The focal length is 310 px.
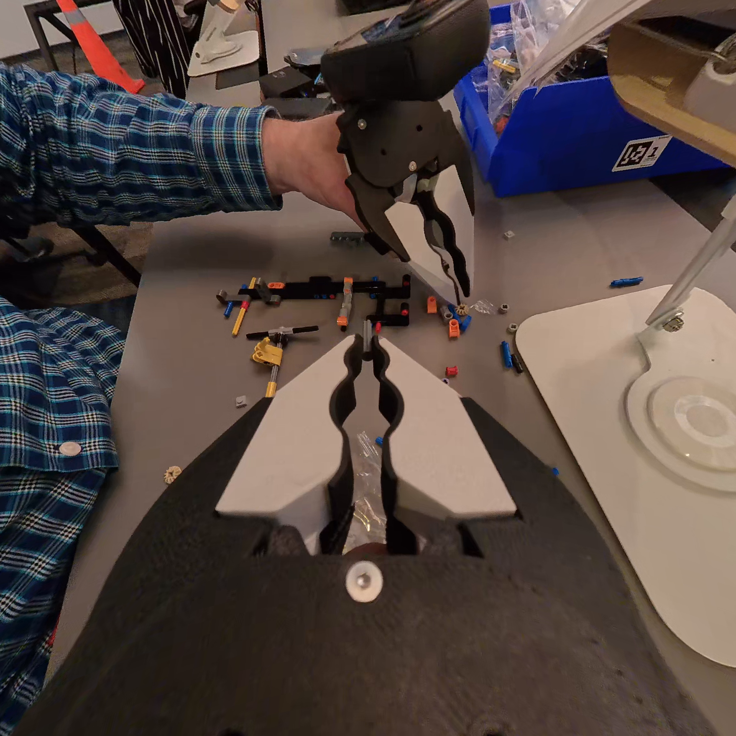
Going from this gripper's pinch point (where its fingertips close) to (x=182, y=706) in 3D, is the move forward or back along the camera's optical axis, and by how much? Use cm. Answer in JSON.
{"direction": "back", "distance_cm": 11.5}

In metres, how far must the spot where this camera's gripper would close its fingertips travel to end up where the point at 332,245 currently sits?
0.23

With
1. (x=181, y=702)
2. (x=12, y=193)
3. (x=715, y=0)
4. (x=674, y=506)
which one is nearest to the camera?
(x=181, y=702)

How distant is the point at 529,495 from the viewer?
0.220 feet

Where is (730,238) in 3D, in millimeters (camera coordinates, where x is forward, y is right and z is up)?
(148, 174, 62)

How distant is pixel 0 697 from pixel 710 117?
47.7cm

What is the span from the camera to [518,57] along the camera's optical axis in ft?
1.03

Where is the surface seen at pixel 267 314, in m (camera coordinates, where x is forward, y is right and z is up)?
(0.306, -0.099, 0.053)

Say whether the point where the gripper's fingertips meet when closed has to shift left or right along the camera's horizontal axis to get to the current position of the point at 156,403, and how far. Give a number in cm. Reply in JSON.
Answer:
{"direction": "left", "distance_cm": 18.5}

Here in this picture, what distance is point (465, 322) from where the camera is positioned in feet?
0.87

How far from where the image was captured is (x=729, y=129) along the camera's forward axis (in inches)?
4.33

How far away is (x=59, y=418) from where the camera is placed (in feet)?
0.72

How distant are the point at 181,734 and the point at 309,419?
5.8 centimetres

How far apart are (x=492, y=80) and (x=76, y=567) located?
603 mm

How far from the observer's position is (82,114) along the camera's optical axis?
10.57 inches

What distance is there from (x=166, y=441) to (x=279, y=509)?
9.46 inches

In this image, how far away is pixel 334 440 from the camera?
79mm

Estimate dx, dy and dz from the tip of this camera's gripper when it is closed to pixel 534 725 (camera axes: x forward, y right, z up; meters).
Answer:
(-0.116, 0.019, -0.058)

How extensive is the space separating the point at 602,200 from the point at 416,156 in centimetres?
24.4

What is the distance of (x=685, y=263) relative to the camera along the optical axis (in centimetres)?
27.6

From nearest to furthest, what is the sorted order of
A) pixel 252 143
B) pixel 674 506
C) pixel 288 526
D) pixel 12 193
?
pixel 288 526
pixel 674 506
pixel 252 143
pixel 12 193

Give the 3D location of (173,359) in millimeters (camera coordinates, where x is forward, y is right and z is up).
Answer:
(292, -184, 8)

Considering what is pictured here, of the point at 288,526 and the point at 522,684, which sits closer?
the point at 522,684

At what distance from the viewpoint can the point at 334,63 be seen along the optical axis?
0.18 m

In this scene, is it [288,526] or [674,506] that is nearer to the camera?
[288,526]

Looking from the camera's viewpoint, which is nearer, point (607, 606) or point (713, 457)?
point (607, 606)

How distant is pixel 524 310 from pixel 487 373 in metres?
0.07
